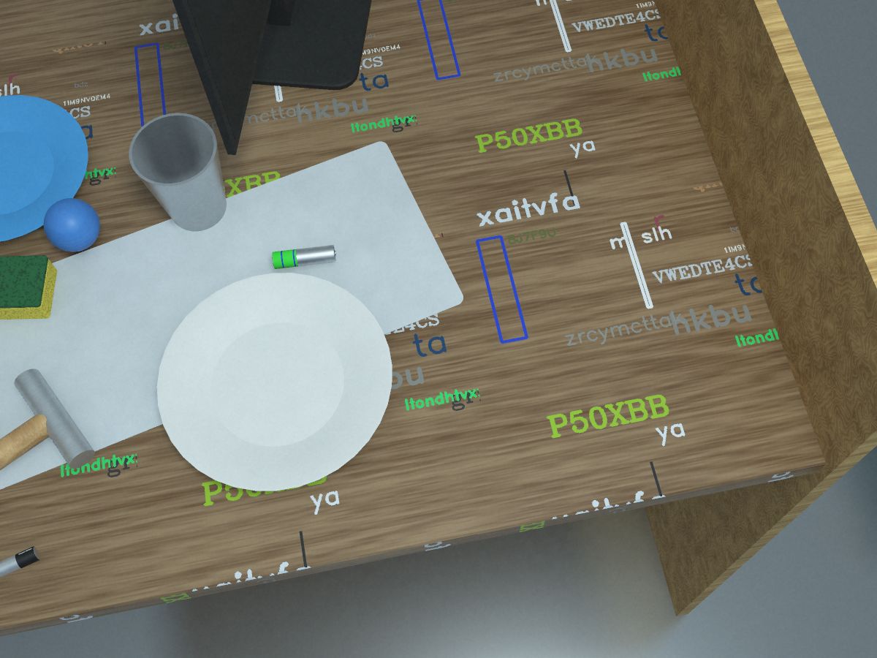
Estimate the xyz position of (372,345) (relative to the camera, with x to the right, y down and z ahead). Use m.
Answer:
(-0.067, 0.017, 1.044)

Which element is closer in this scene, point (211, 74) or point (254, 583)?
point (211, 74)

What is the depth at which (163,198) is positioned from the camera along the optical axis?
1052mm

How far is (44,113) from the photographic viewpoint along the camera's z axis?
1.181m

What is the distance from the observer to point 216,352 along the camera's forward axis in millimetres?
1056

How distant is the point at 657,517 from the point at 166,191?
3.409 ft

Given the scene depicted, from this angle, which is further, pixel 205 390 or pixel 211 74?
pixel 205 390

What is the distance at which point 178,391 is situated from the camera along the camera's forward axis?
103.0cm

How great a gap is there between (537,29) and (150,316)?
1.845 feet

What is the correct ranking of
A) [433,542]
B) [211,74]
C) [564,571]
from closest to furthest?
[211,74], [433,542], [564,571]

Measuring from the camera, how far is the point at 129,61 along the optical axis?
1226 mm

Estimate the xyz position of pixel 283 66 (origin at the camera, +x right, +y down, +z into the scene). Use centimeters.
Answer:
(-18.1, -30.5, 120.5)

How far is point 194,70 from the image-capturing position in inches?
47.98

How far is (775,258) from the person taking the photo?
1.029 meters

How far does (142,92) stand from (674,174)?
0.619 metres

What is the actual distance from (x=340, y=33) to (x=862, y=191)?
126.9 cm

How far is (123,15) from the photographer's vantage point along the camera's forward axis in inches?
49.48
